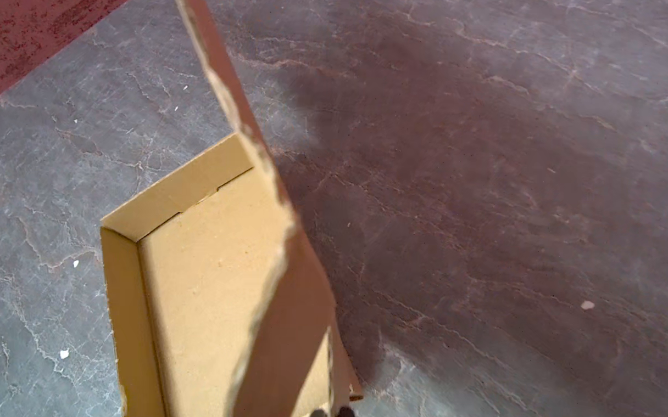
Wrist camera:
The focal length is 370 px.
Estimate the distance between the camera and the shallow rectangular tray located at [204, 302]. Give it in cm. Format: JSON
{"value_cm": 27.3}
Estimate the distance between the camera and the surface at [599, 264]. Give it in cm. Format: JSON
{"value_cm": 25.3}
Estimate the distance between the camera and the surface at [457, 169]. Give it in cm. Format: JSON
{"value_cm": 30.8}
